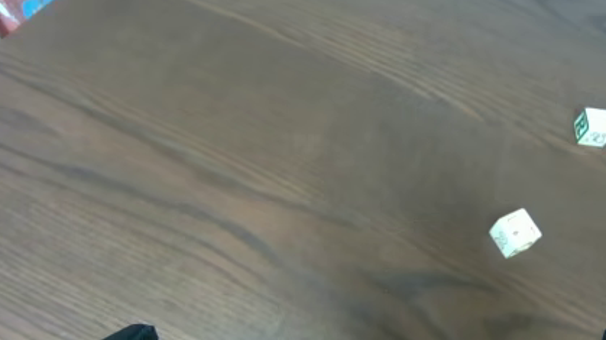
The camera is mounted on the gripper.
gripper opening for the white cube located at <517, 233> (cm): 4
